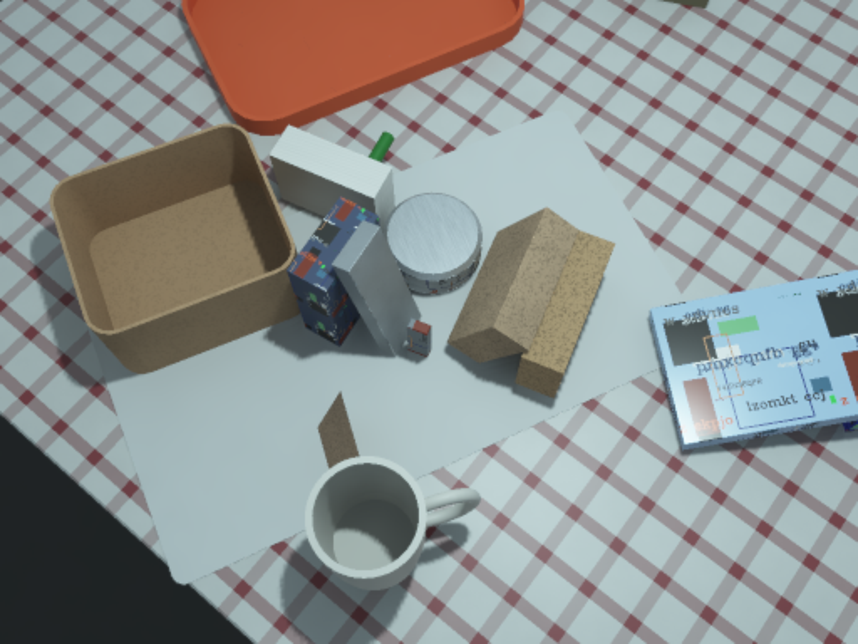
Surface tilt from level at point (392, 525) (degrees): 0
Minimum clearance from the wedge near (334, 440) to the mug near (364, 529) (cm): 1
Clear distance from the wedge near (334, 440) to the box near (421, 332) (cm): 8
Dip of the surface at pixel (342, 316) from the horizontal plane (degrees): 90
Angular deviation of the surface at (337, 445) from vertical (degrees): 21
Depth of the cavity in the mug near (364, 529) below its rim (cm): 10
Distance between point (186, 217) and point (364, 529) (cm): 32
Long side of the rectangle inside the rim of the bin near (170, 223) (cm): 16
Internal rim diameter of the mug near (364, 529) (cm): 7
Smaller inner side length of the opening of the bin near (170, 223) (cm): 14
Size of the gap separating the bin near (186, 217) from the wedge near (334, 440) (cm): 10
